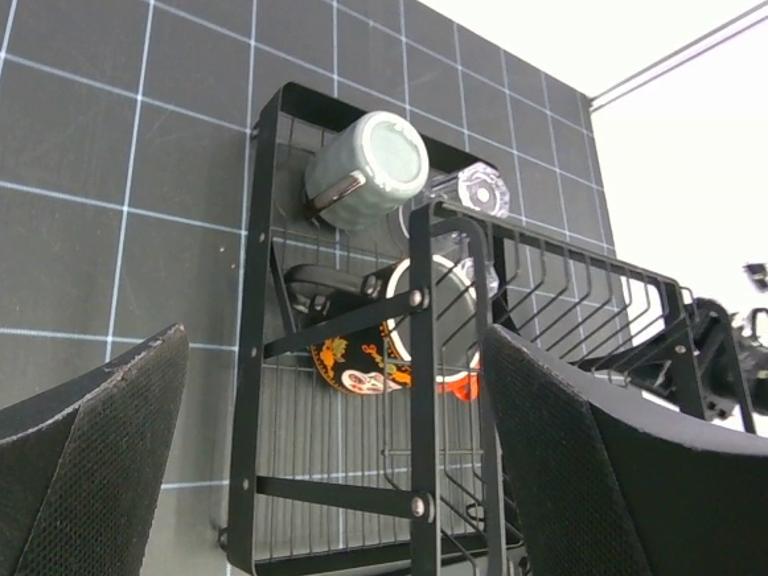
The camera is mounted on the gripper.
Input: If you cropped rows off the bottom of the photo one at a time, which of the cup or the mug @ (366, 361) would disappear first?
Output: the mug
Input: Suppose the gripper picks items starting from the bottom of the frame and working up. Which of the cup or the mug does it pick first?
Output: the mug
